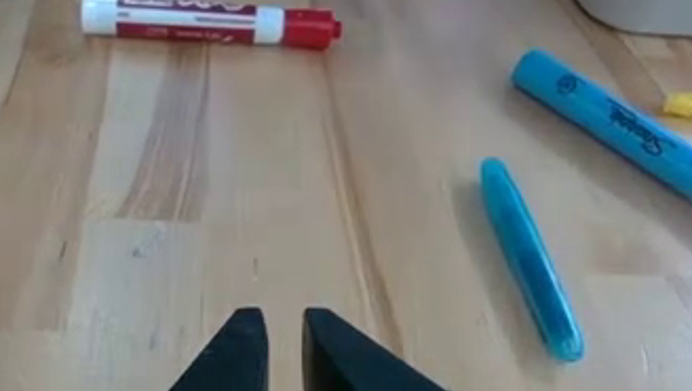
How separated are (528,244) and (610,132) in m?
0.087

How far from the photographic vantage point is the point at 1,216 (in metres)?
0.223

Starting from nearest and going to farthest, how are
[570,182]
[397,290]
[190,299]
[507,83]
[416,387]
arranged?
[416,387] < [190,299] < [397,290] < [570,182] < [507,83]

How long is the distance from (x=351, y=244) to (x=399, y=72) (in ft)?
0.387

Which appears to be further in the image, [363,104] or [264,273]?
[363,104]

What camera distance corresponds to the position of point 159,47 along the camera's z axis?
0.315 m

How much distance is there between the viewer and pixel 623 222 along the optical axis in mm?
285

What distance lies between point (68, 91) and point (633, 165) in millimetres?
241

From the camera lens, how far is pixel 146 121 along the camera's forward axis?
27.5 cm

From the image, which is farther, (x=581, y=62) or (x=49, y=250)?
(x=581, y=62)

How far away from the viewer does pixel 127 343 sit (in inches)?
7.81

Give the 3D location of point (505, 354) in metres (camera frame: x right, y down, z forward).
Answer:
(0.049, 0.050, 0.226)

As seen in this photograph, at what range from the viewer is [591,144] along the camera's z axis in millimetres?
320

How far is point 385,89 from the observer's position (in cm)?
32.3

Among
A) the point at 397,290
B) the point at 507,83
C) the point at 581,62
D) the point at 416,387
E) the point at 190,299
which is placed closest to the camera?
the point at 416,387

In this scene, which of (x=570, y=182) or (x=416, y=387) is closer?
(x=416, y=387)

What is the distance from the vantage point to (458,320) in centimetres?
23.2

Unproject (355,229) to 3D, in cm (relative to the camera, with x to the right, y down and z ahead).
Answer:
(0.3, 1.2, 25.3)

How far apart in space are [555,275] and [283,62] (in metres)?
0.156

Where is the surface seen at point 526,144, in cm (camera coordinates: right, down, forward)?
(7.5, -2.1, 31.1)

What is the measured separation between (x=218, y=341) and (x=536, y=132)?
254mm

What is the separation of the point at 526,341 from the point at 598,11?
238mm

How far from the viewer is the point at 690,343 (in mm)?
245
